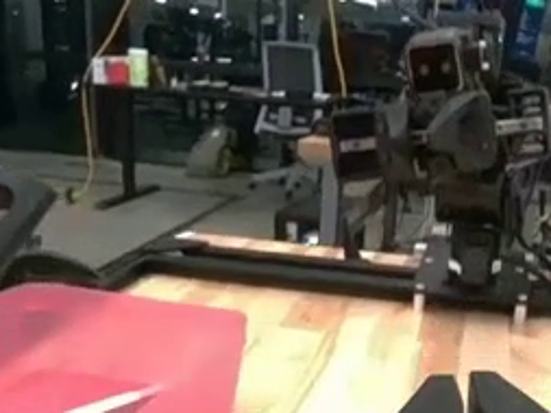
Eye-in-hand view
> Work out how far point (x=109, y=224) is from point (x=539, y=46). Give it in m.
2.592m
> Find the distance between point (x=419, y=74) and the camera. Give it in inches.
23.9in
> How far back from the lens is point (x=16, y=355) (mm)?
572mm
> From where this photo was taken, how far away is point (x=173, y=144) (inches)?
216.3in
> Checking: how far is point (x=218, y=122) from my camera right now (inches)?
213.8in
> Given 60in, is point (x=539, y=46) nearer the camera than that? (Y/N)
N
